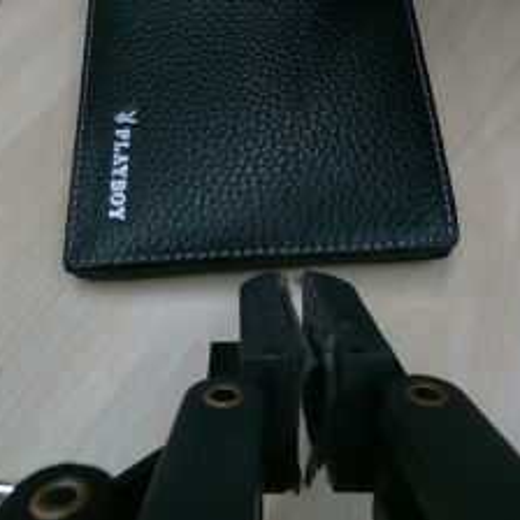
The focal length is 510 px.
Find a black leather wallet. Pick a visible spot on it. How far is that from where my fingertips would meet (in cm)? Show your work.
Where the fingertips would meet: pixel (296, 312), depth ≈ 11.4 cm
Black leather wallet: pixel (261, 147), depth ≈ 13.1 cm
Forward = object depth - fingertip depth = 13.1 - 11.4 = 1.7 cm
Right of the fingertips ≈ -0.8 cm
Down from the fingertips ≈ -4.2 cm
Total distance = sqrt(forward^2 + right^2 + down^2) = sqrt(1.7^2 + (-0.8)^2 + (-4.2)^2) = 4.6 cm
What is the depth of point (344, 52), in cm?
14.1
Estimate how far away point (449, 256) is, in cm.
13.3
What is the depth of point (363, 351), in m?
0.068
